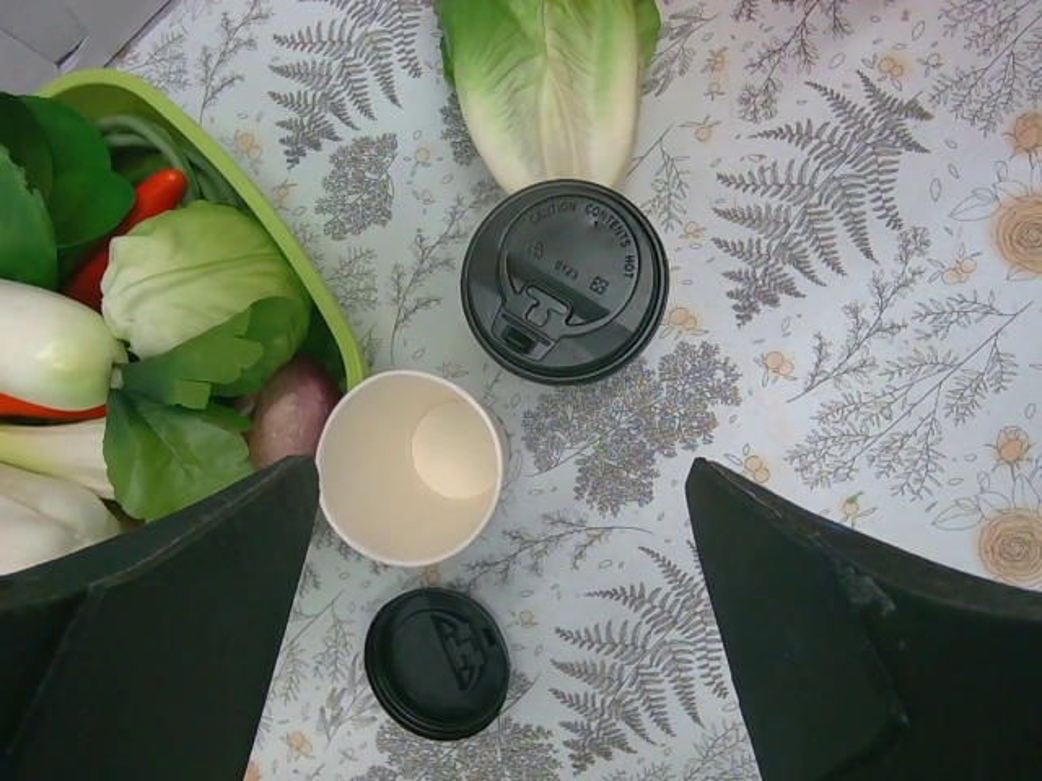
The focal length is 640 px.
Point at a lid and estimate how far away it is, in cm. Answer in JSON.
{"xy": [435, 650], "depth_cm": 39.0}
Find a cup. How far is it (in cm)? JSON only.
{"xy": [414, 454], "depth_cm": 39.4}
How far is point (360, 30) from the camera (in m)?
0.41
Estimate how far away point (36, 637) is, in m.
0.06
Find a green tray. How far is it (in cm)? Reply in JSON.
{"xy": [100, 90], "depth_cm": 35.1}
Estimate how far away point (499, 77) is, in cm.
31.3
